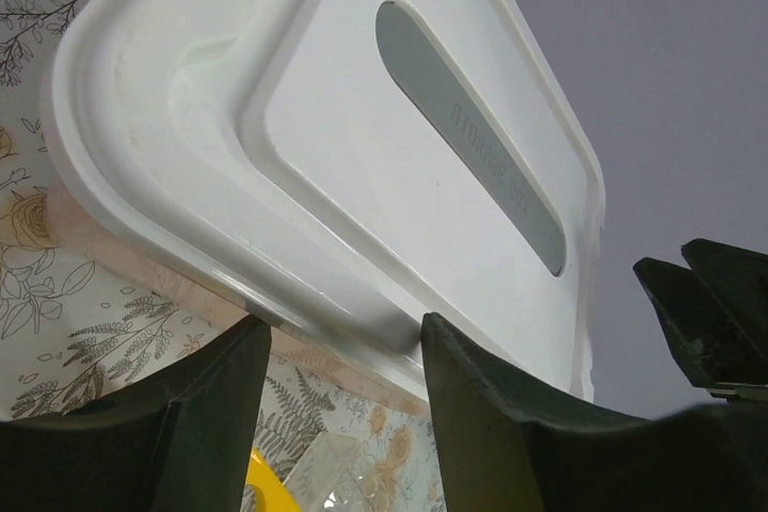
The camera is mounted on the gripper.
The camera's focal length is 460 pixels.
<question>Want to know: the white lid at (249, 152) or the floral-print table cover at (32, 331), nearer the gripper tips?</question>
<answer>white lid</answer>
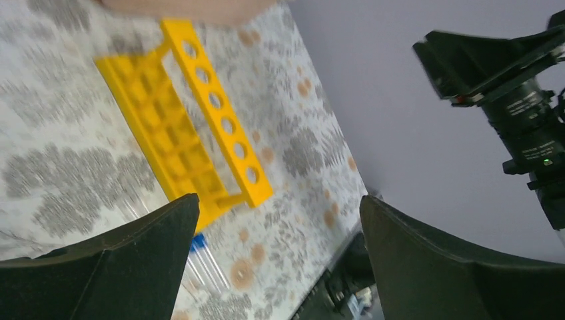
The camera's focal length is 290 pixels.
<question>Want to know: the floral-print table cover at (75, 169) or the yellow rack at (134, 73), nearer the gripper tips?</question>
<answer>floral-print table cover</answer>
